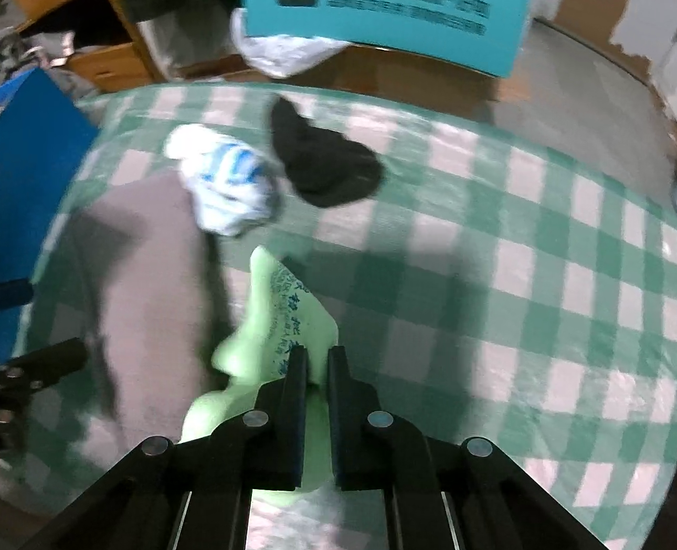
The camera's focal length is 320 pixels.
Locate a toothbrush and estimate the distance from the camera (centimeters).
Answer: No toothbrush in view, so I can't say.
Please report the distance between the lens and the point at <566, 345>.
Answer: From the viewpoint of this photo, the point at <566, 345> is 18.0 cm away.
How far back from the lens is the light green printed cloth?
Answer: The range from the camera to the light green printed cloth is 13.0 cm.
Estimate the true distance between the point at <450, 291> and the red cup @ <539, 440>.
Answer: I don't see any red cup in this image.
What's the depth of the point at <465, 382> in this frame?
Answer: The depth at the point at <465, 382> is 18.1 cm.
